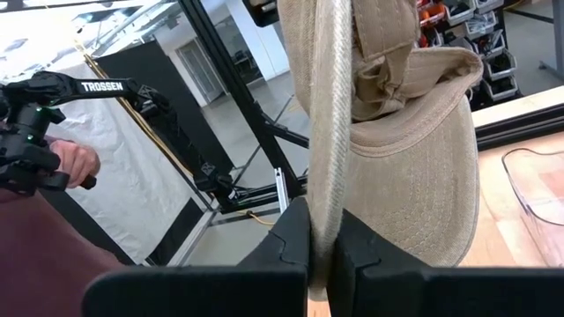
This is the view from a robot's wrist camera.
What is the depth value of point (x=368, y=228)? 0.08 metres
By how much does the camera's distance to point (x=518, y=40) exceed its distance to point (x=169, y=244)? 0.62 metres
Point (x=478, y=126) or point (x=183, y=253), which one's closer? Point (x=478, y=126)
Using depth, how far is point (x=478, y=126) from point (x=514, y=34)? 3.32 metres
Quick one: point (x=211, y=30) or point (x=514, y=34), which is farther out from the camera? Point (x=514, y=34)
I'd like to know the distance between point (x=368, y=228) and point (x=183, y=253). 2.47 metres
